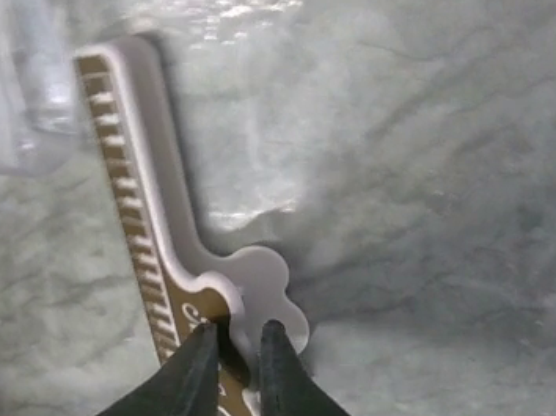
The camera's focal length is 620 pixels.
- real distance the point at x=228, y=364 to the point at x=289, y=160: 0.051 metres
- the point at x=247, y=380 camera range: 0.146 metres
- depth of the point at x=550, y=217: 0.128 metres
